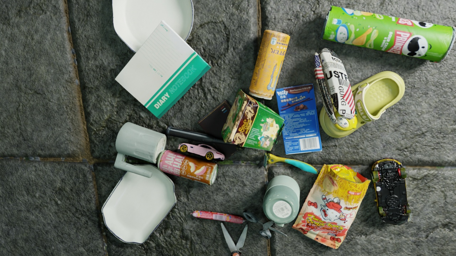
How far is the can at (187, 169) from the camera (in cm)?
83.8
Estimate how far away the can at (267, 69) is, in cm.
72.9
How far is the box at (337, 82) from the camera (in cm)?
68.0
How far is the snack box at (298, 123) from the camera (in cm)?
75.6
